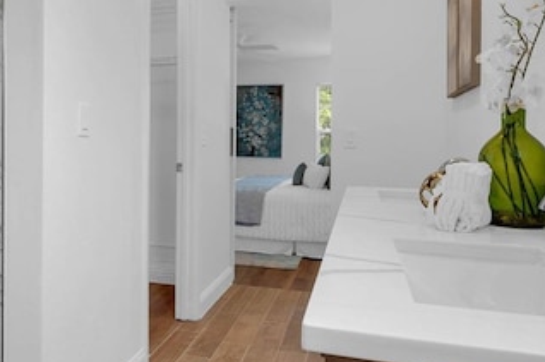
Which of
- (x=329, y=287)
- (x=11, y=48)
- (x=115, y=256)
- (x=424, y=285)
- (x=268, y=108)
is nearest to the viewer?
(x=329, y=287)

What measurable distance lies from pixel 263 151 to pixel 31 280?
617 centimetres

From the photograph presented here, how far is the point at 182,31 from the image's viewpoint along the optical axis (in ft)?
9.24

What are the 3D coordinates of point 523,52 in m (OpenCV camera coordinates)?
(0.64, -0.33, 1.28)

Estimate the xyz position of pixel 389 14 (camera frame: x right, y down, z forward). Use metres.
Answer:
(0.78, -1.13, 3.24)

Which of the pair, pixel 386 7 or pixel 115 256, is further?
pixel 386 7

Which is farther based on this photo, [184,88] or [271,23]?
[271,23]

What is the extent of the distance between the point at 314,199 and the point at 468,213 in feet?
10.5

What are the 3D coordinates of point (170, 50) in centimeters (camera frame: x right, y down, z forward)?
(-81, -102, 363)

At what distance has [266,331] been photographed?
9.25 feet

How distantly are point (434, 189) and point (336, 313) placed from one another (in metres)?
0.74

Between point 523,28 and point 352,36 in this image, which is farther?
point 352,36

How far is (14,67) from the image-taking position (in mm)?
1428

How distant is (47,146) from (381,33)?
2.49 m

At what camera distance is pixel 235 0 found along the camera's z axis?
342 cm

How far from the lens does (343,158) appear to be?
338 centimetres

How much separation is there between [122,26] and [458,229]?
1.50 m

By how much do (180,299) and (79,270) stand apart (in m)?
1.31

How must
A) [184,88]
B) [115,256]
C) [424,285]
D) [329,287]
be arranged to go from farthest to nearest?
1. [184,88]
2. [115,256]
3. [424,285]
4. [329,287]

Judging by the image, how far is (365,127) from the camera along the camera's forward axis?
132 inches

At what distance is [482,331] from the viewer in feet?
1.84

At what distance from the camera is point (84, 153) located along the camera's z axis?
1.67 meters

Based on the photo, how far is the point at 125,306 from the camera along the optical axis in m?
2.05
